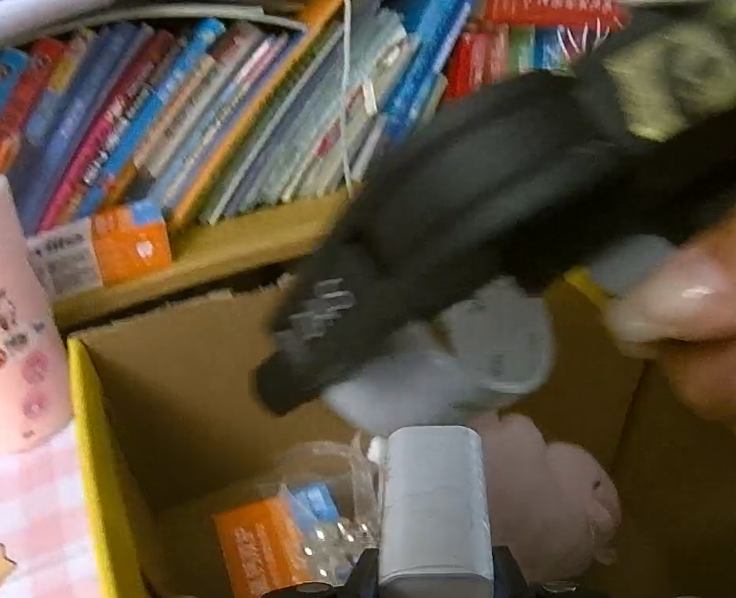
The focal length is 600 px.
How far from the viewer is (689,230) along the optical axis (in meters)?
0.104

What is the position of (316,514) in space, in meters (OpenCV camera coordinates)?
(-0.023, 0.091, 0.242)

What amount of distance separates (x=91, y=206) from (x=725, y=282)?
0.473m

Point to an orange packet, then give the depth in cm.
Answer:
(261,553), 22.7 cm

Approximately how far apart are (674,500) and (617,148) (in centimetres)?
23.3

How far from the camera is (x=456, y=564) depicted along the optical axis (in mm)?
109

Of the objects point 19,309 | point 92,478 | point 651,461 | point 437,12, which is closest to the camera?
point 92,478

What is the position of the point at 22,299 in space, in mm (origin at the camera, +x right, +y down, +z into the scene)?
(-210, -10, 321)

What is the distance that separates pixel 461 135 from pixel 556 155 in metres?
0.013

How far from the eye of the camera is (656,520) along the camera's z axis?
261 millimetres

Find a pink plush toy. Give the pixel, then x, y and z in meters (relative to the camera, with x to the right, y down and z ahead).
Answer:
(559,496), at (0.079, 0.081, 0.228)

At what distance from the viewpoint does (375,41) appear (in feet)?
1.640

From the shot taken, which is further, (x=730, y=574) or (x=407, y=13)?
(x=407, y=13)

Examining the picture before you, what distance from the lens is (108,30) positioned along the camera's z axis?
1.313 ft

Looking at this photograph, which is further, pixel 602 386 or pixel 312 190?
pixel 312 190

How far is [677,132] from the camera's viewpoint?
0.077 metres

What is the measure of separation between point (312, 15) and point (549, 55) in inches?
10.66

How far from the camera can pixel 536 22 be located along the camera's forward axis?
0.563 m

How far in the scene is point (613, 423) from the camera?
11.17 inches

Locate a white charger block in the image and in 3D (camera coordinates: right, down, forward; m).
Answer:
(434, 528), at (0.014, 0.048, 0.120)
